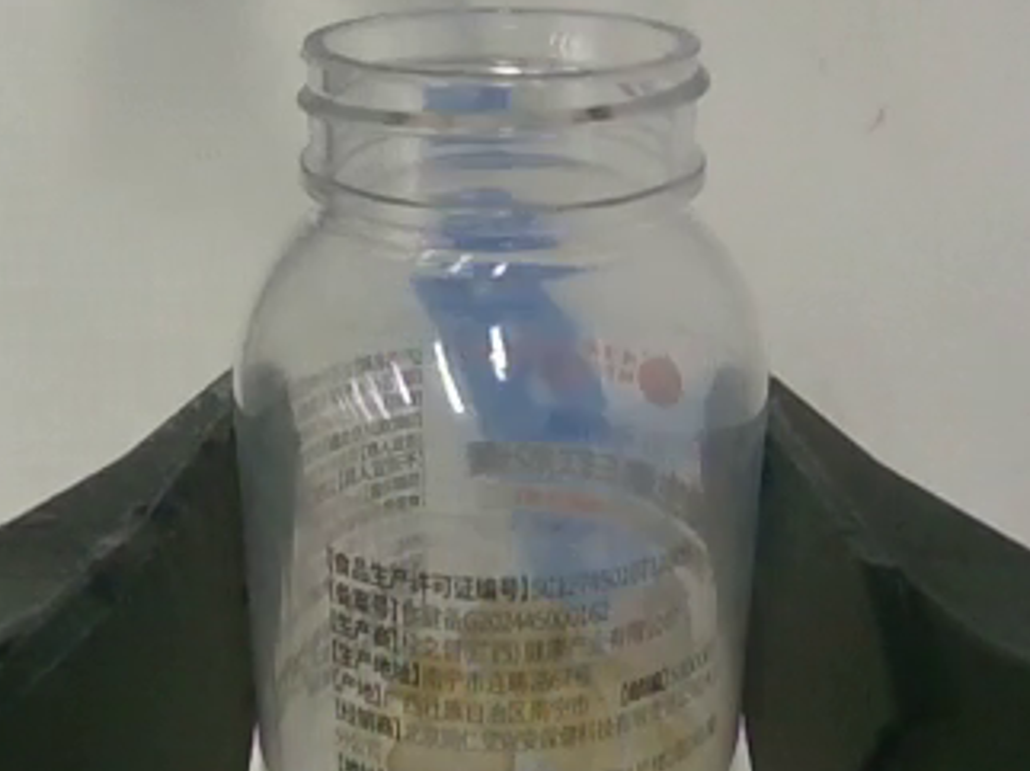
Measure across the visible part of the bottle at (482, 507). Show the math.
True size ≈ 4.8 cm
Endpoints: (244, 507), (753, 507)
Apparent size = 753 - 244 = 509 px
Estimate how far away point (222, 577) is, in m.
0.112
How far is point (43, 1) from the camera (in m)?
0.439
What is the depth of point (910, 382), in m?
0.399
